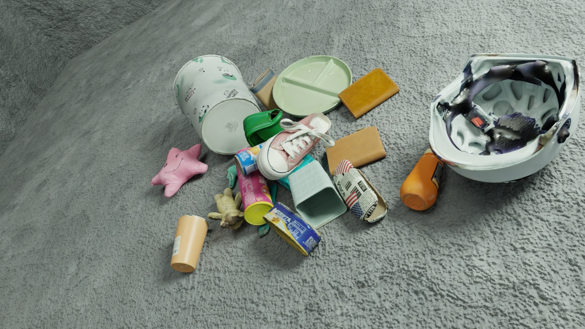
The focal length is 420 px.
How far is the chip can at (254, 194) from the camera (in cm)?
101.9
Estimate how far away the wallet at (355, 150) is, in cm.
97.1
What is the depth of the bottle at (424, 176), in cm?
81.0
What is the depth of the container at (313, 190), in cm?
90.7
